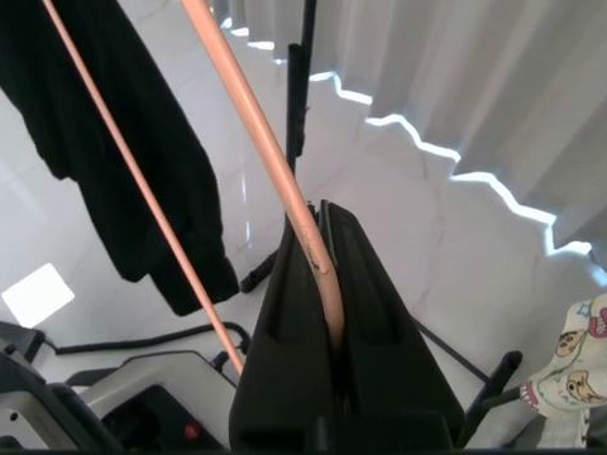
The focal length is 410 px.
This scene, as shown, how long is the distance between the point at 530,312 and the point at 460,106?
2.383 ft

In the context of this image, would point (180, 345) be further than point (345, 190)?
No

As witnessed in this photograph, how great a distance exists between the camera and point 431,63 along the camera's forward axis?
1.43 metres

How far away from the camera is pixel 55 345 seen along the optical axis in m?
1.16

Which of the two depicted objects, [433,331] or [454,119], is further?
[454,119]

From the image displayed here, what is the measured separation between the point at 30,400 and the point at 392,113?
5.164ft

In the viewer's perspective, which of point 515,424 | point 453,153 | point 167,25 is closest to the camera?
point 515,424

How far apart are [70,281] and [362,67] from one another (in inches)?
52.31

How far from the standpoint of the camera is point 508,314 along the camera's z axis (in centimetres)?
129.0

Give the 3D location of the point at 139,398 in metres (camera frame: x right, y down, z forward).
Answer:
(-0.360, 0.377, 0.878)

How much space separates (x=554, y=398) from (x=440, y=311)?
713 mm

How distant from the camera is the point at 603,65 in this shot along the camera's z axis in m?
1.06

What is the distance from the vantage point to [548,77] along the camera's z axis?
1.19 metres

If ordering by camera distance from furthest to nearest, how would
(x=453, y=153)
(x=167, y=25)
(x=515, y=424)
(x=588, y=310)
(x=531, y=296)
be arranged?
(x=167, y=25) > (x=453, y=153) > (x=531, y=296) > (x=515, y=424) > (x=588, y=310)

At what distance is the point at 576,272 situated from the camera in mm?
1373

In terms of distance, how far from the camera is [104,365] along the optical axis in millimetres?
1138

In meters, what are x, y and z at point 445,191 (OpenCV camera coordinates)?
(0.526, -0.135, 1.533)

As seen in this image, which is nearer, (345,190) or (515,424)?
(515,424)

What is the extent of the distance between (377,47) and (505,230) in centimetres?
81.2

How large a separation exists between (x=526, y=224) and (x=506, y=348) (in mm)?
475

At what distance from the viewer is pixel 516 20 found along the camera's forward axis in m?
1.14

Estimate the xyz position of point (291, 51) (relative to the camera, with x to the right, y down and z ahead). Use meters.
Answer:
(-0.022, -0.319, 0.733)

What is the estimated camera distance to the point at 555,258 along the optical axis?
1.40 metres
